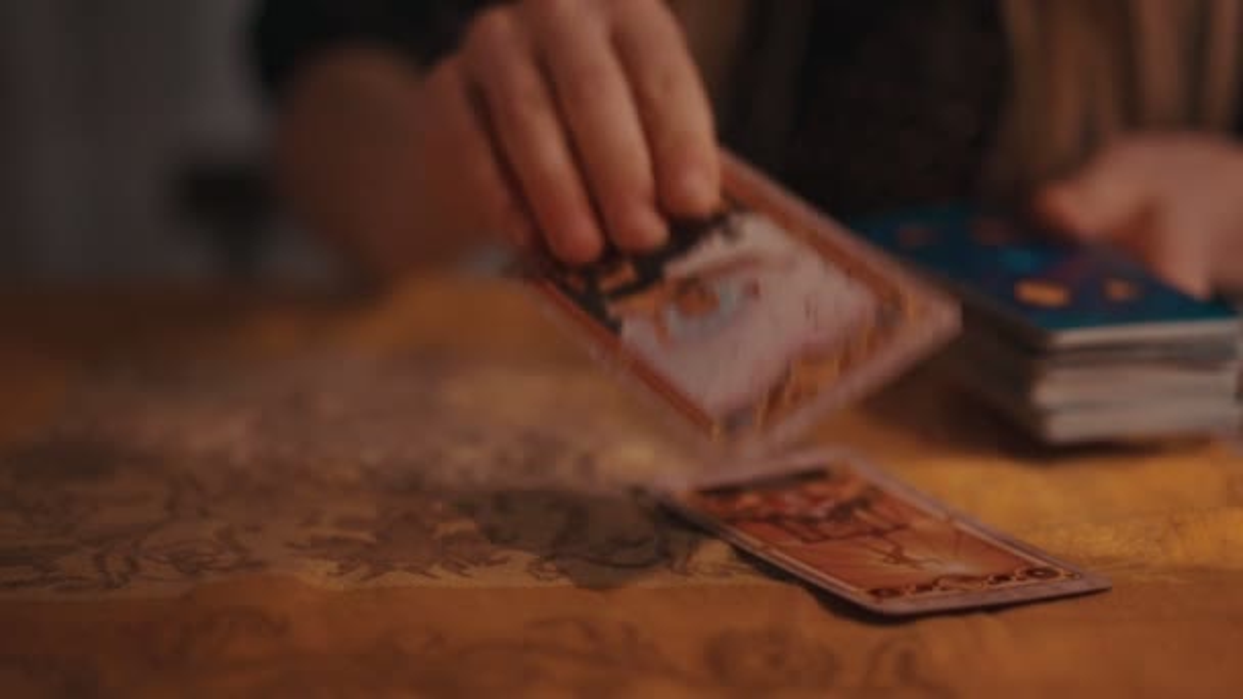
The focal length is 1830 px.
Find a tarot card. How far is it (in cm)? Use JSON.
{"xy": [876, 538], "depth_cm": 42.8}
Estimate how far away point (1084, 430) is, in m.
0.486
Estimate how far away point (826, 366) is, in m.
0.430
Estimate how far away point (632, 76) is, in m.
0.466
